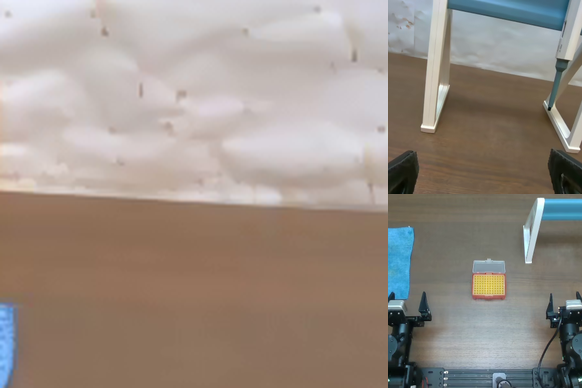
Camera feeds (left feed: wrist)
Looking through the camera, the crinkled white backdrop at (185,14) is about 59 cm away.
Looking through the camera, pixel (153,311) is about 48 cm away.
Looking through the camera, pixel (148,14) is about 58 cm away.
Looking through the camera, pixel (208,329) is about 46 cm away.
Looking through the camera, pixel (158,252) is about 54 cm away.
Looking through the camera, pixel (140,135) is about 61 cm away.
